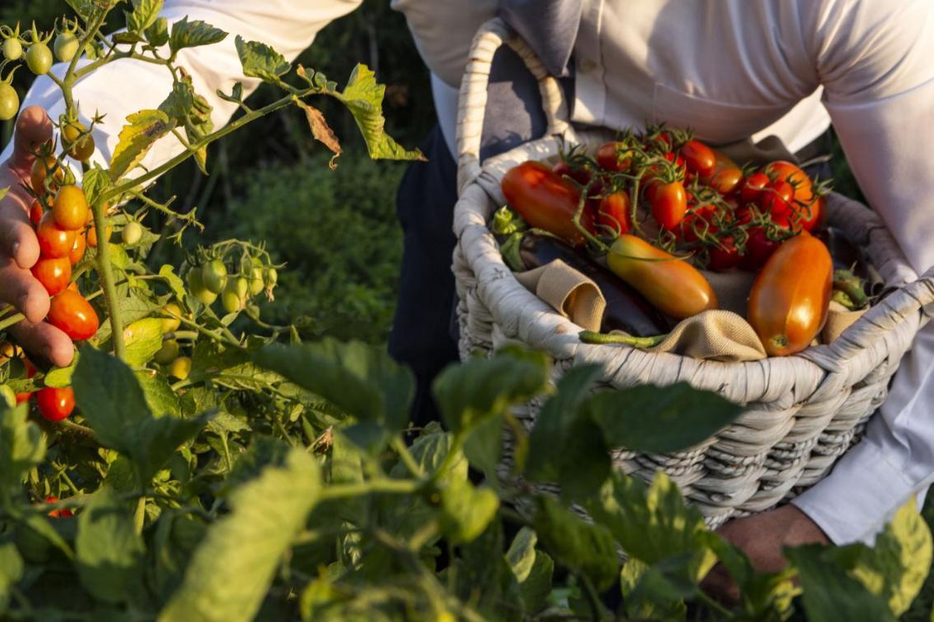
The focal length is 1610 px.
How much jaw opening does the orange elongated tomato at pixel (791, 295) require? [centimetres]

6

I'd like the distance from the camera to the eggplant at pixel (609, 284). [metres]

1.37

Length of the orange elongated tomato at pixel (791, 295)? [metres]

0.10

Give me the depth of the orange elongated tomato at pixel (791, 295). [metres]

1.31

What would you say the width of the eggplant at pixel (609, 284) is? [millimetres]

51

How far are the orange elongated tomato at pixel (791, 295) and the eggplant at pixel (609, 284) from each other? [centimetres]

15

